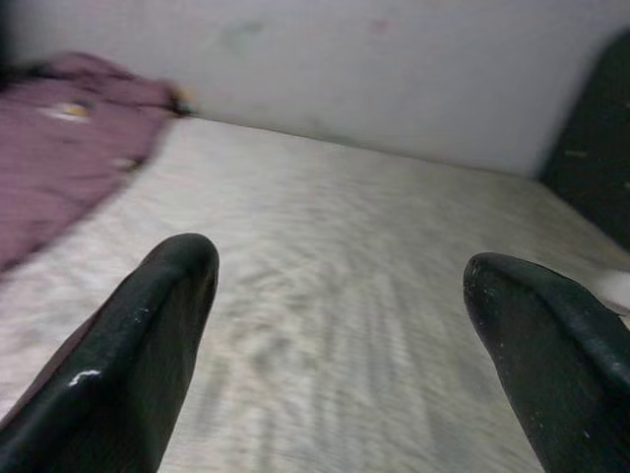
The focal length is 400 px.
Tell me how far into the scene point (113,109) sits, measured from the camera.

109.7 centimetres.

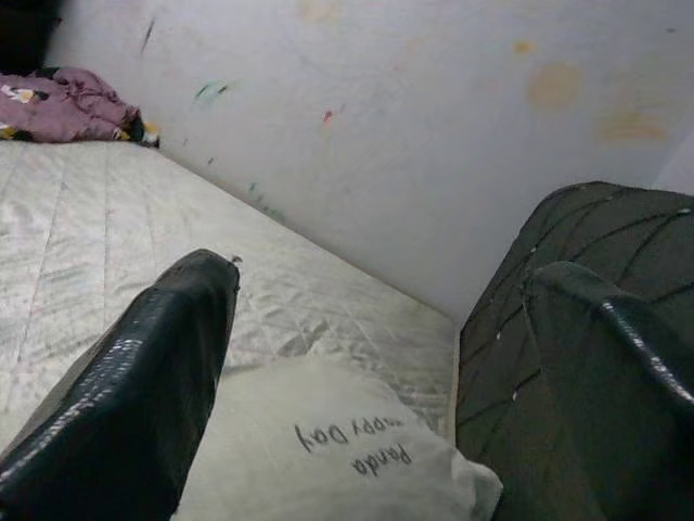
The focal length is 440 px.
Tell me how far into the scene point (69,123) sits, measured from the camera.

131.7 centimetres.

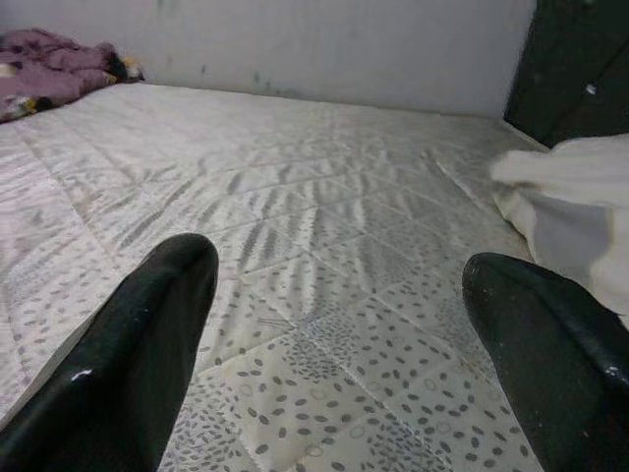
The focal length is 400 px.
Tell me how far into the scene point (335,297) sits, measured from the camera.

41.1 centimetres.

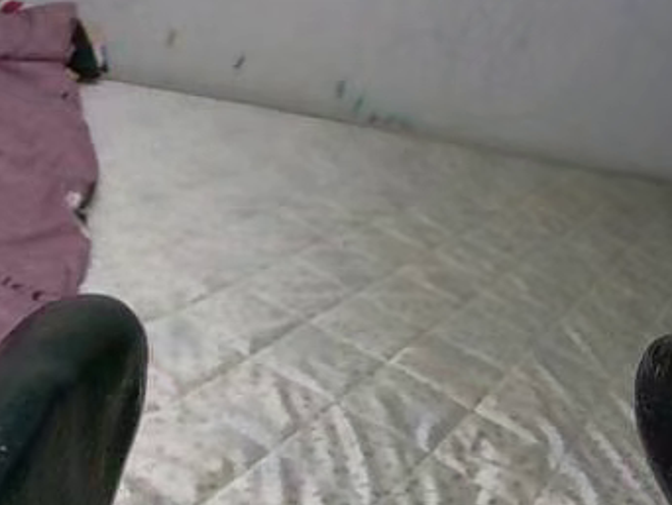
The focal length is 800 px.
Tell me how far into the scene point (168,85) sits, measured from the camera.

133.3 centimetres.

